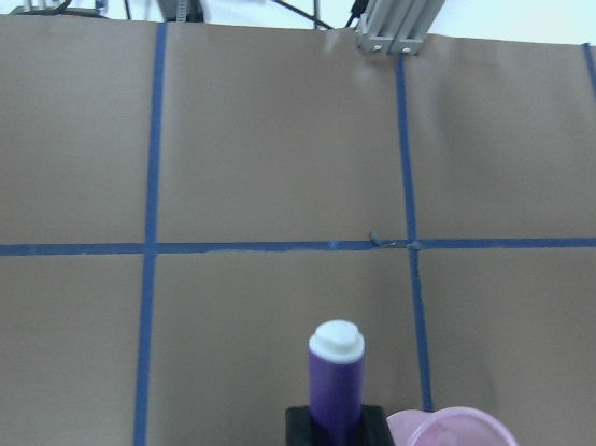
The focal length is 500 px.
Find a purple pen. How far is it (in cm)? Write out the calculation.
Location: (337, 343)
Edge pixels: (312, 418), (359, 418)
Size in pixels = 359 - 312 = 47 px
Physical size ≈ 1.4 cm
Depth = focal length * physical size / size in pixels = 500 * 1.4 / 47 = 14.9 cm
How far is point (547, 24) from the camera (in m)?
0.664
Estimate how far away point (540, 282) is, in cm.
48.2
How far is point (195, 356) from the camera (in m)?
0.422
